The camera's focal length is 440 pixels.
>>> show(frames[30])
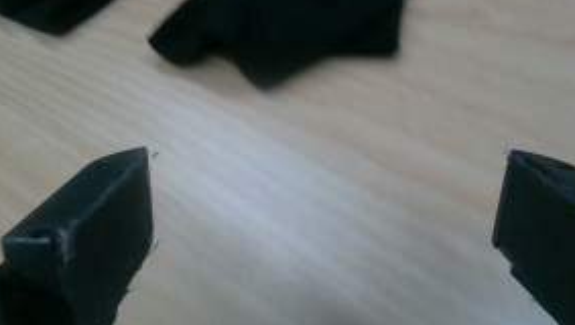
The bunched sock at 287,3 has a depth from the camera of twenty centimetres.
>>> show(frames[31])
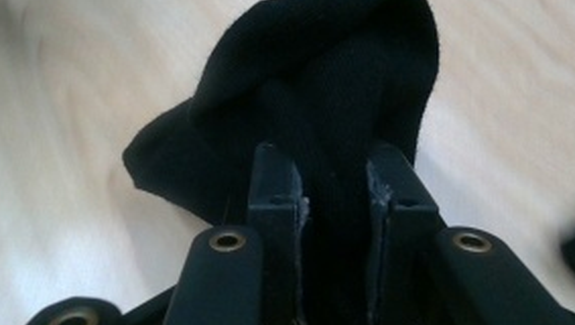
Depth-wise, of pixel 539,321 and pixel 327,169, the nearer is pixel 539,321.
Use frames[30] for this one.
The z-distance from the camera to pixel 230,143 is eighteen centimetres.
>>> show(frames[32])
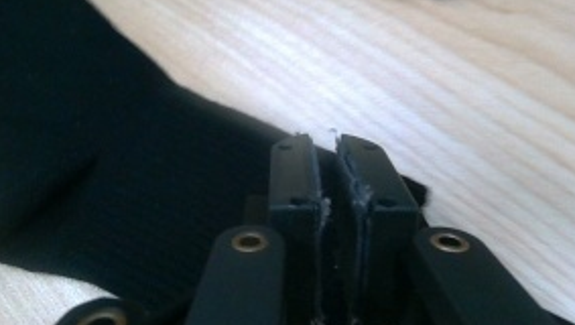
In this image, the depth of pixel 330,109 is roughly sixteen centimetres.
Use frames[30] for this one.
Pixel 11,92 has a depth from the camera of twenty centimetres.
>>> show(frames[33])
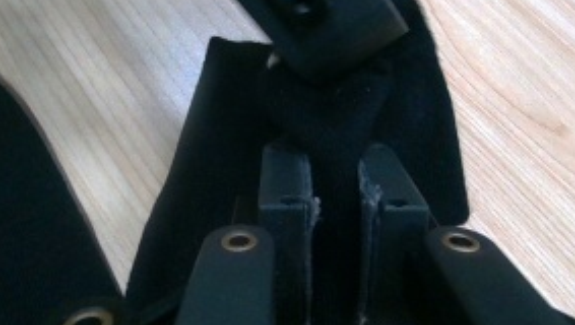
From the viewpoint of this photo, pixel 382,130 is nine centimetres away.
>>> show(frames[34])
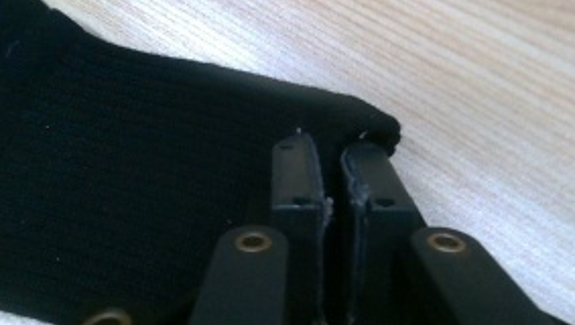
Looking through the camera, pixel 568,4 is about fourteen centimetres away.
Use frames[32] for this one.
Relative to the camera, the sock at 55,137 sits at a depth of sixteen centimetres.
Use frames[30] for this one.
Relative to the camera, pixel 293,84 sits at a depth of twenty centimetres.
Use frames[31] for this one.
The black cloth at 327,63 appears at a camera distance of eight centimetres.
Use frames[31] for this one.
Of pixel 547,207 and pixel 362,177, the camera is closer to pixel 362,177.
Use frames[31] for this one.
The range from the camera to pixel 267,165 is eight centimetres.
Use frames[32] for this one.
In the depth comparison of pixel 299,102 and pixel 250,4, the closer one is pixel 299,102.
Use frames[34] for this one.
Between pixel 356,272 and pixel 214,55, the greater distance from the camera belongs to pixel 214,55.
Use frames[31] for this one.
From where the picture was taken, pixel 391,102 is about nine centimetres away.
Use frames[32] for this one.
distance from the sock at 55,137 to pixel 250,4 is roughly nine centimetres
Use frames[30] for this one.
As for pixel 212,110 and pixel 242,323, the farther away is pixel 212,110.
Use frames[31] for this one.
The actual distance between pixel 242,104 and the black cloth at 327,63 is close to two centimetres.
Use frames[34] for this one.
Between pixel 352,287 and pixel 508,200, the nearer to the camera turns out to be pixel 352,287.
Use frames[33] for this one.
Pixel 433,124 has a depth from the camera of nine centimetres.
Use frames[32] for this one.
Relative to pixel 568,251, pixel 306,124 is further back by three centimetres.
